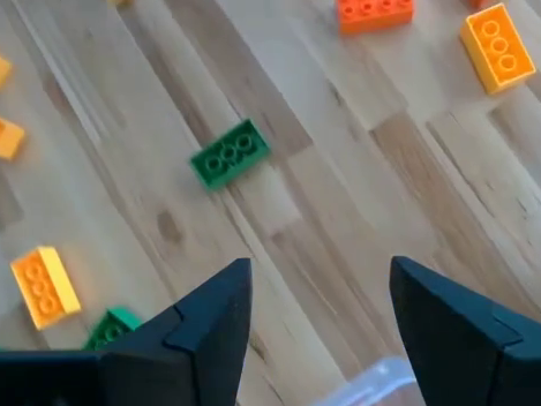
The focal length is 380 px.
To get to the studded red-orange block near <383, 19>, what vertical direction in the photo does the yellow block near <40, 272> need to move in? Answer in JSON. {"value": "up"}
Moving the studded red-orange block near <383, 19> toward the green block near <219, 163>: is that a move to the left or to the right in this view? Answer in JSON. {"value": "left"}
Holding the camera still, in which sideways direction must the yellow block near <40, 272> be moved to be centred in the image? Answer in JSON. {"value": "right"}
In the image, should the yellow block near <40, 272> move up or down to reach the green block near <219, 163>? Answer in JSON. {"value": "up"}
